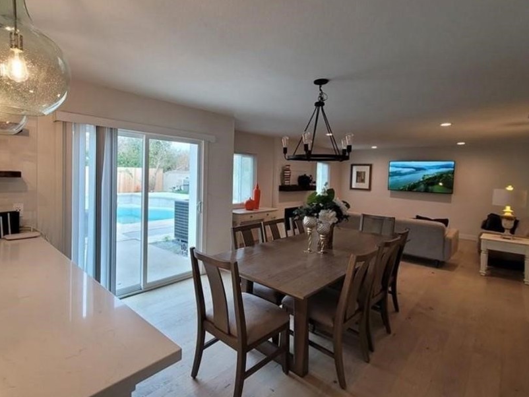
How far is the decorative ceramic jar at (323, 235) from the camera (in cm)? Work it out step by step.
Opposite edges: (324, 222), (322, 253)
Real span ≈ 29.7 cm
Span in pixels = √((324 − 322)² + (253 − 222)²) = 31 px
Focal length ≈ 270 px
Depth = focal length × real span ÷ span in pixels = 270 × 29.7 ÷ 31 = 258.7 cm
